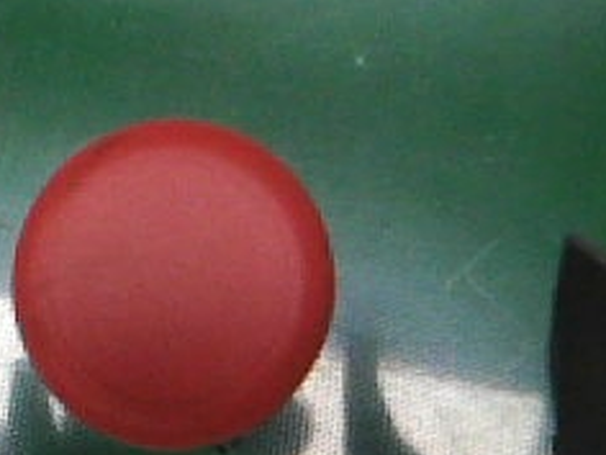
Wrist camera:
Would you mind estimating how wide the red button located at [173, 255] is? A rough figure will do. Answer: 37 millimeters.
